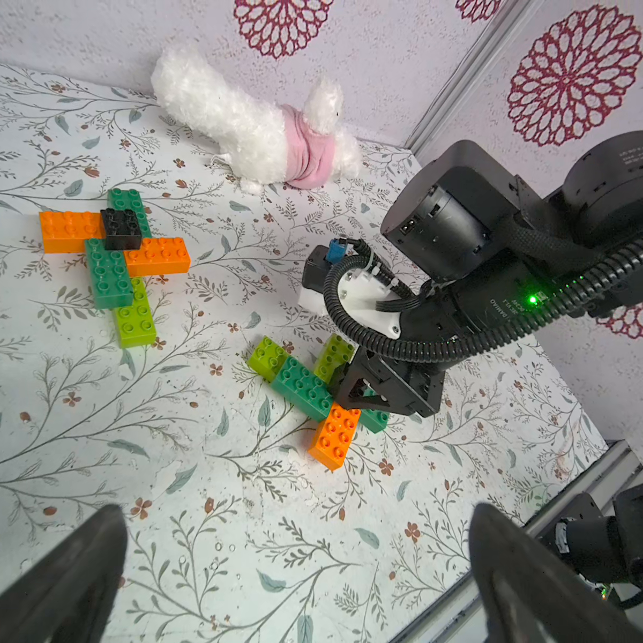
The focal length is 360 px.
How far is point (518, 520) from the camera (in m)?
0.443
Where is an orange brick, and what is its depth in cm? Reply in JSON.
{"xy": [333, 438], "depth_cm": 35.4}
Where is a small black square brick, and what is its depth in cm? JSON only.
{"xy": [122, 229], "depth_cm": 34.5}
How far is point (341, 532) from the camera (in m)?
0.343
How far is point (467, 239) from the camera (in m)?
0.214
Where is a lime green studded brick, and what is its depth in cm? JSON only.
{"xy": [269, 356], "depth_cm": 38.7}
